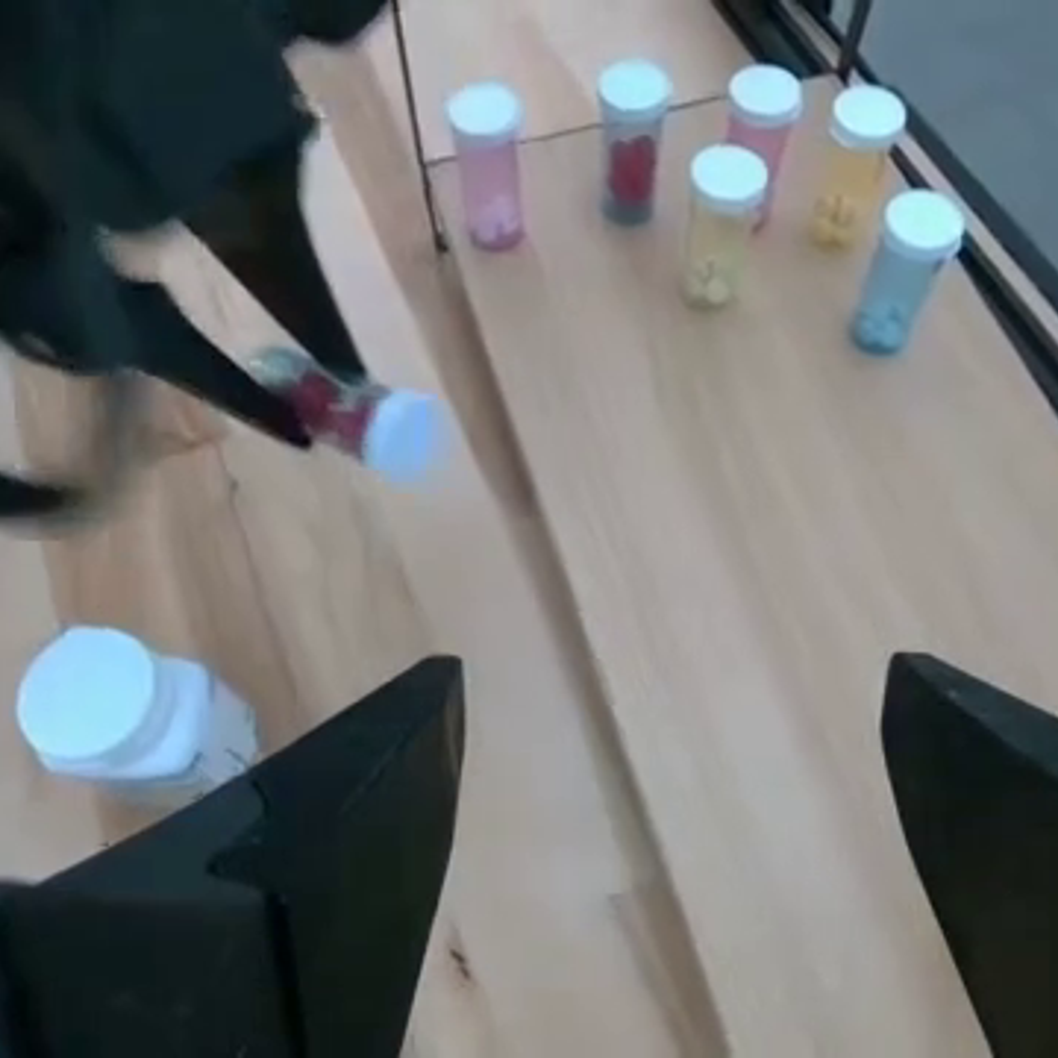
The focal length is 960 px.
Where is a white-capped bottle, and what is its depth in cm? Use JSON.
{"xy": [139, 724], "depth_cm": 27.1}
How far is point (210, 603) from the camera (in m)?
0.374
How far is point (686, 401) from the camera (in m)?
0.363
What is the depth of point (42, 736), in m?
0.267
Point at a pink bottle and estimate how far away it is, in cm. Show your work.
Position in the image: (483, 107)
Edges: (484, 83), (488, 248)
Span in the image = √((488 − 484)² + (248 − 83)²) = 165 px
True span ≈ 6.4 cm
Depth = focal length × true span / span in the image = 960 × 6.4 / 165 = 37.2 cm
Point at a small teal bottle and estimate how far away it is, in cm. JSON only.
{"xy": [921, 224], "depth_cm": 32.0}
